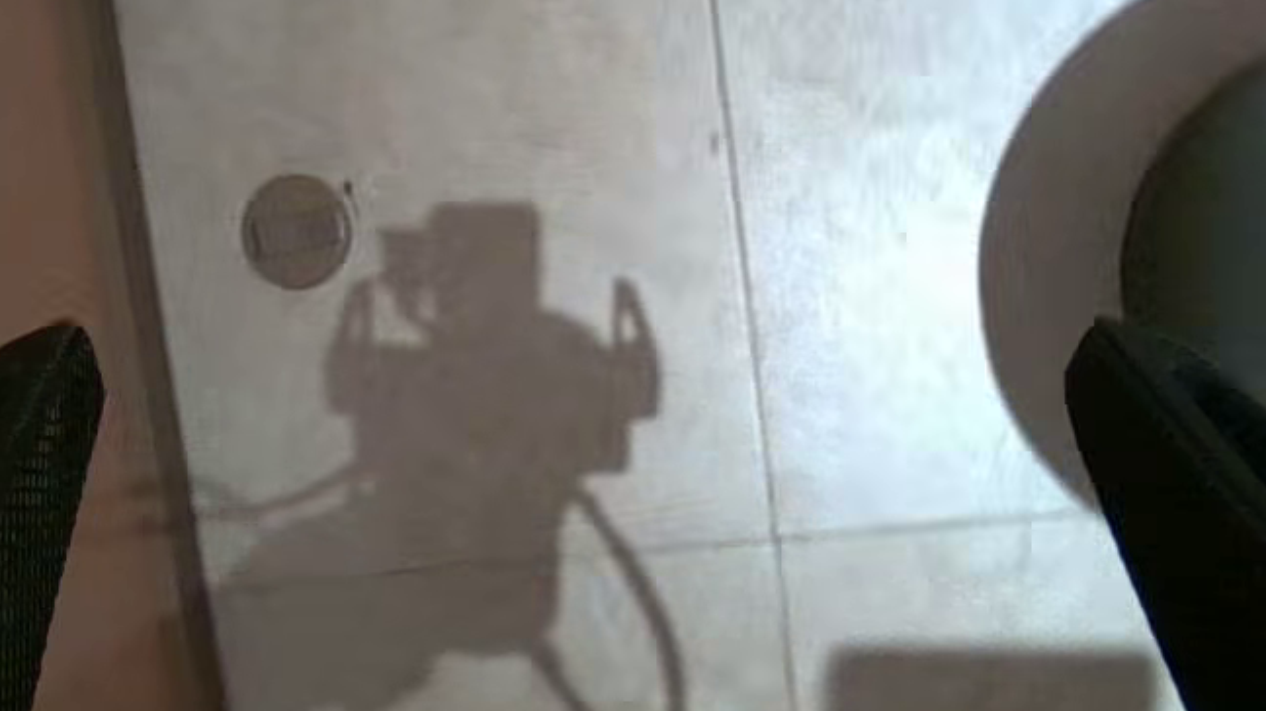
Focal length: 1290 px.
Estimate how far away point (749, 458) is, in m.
0.626
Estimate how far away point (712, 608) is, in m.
0.640
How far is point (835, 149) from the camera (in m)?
0.602
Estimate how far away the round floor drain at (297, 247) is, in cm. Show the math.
Actual span ≈ 5.9 cm
Edge pixels: (297, 174), (297, 290)
Span in the image = 290 − 174 = 116 px
Distance = focal length × actual span / span in the image = 1290 × 5.9 / 116 = 65.6 cm
